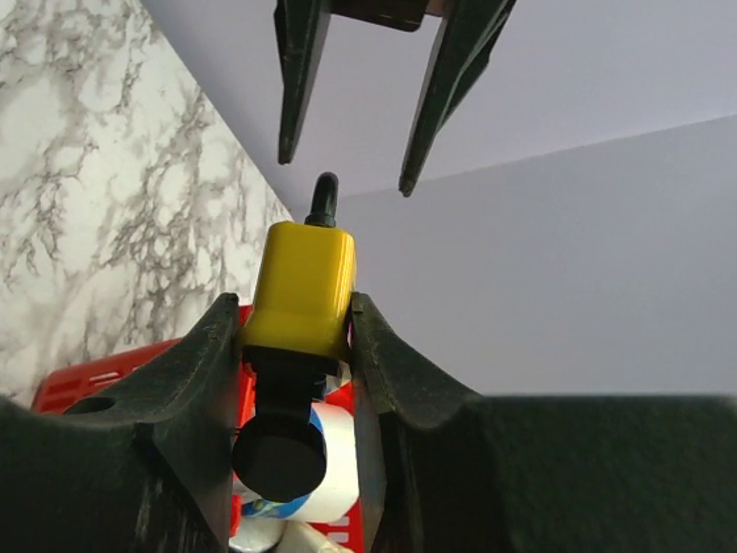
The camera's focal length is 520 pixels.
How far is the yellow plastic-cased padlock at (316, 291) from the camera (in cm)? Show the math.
True size ≈ 2.3 cm
Endpoints: (257, 283), (351, 296)
Apparent size = sqrt((351 - 257)^2 + (296 - 283)^2) = 95 px
Depth = focal length * true size / apparent size = 520 * 2.3 / 95 = 12.6 cm
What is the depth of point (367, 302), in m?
0.137
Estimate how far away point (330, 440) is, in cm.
46.9
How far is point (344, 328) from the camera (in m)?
0.124
